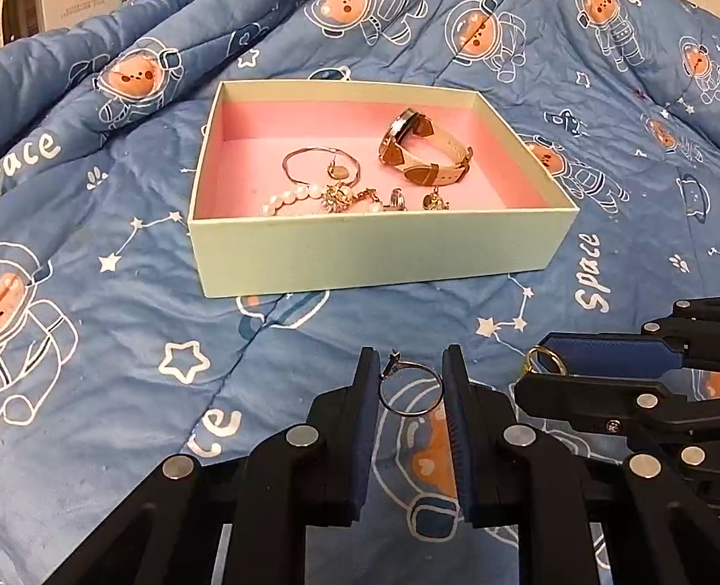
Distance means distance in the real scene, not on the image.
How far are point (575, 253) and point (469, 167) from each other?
0.096 metres

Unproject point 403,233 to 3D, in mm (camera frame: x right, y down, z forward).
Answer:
(20, -27, 186)

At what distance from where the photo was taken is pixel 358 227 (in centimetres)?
17.8

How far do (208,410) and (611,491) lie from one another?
146 millimetres

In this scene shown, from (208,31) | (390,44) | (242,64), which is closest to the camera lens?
(208,31)

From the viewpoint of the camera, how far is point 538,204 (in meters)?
0.235

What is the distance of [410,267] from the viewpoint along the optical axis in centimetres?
20.6

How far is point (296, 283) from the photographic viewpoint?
19.8 cm

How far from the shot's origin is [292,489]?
2.76 inches

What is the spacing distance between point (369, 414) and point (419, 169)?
197mm

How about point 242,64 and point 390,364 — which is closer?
point 390,364

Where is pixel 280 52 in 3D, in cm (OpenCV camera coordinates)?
(-7.6, -20.7, 31.4)

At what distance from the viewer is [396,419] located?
0.166 m

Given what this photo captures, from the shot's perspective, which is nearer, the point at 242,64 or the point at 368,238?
the point at 368,238

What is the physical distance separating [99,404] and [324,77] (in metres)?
0.324

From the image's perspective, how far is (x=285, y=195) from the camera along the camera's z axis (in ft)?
0.791

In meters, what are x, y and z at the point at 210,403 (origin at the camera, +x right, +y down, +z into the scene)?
(-0.063, 0.047, 0.160)

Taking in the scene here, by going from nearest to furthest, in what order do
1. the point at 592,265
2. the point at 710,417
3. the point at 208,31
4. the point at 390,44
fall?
the point at 710,417 < the point at 592,265 < the point at 208,31 < the point at 390,44

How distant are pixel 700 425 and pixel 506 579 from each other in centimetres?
9.1

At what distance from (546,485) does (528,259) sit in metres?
0.181

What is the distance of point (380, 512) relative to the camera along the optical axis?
14.0 cm

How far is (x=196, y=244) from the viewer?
16.6 cm

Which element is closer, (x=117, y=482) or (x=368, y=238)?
(x=117, y=482)
